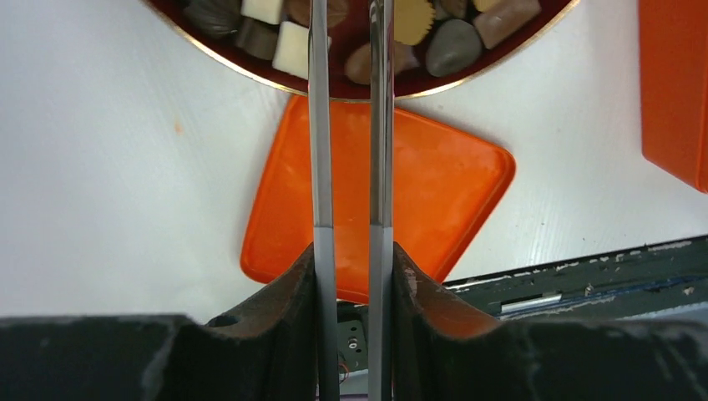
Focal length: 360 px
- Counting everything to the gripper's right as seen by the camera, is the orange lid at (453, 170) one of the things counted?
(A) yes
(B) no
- (A)
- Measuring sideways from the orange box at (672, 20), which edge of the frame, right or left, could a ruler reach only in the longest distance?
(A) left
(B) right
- (A)
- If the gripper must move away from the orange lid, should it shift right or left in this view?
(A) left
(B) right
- (A)
